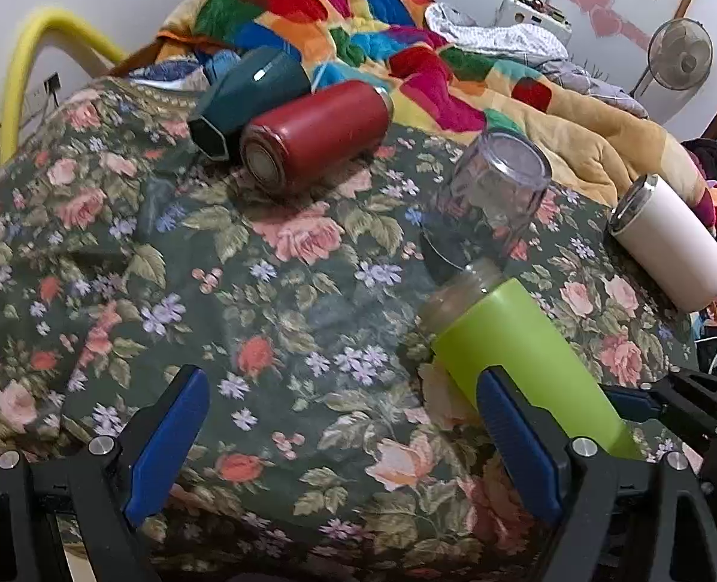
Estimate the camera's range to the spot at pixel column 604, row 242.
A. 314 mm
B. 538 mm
A. 314 mm
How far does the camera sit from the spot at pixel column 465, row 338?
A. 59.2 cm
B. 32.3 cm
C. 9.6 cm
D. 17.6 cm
D. 17.6 cm
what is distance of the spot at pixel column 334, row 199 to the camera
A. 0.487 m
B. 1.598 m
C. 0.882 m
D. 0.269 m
D. 0.269 m
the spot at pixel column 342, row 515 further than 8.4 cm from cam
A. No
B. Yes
B. Yes
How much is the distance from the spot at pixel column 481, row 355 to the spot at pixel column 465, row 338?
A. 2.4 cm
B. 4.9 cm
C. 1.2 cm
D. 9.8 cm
C. 1.2 cm
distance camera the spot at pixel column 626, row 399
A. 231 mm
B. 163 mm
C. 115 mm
B. 163 mm
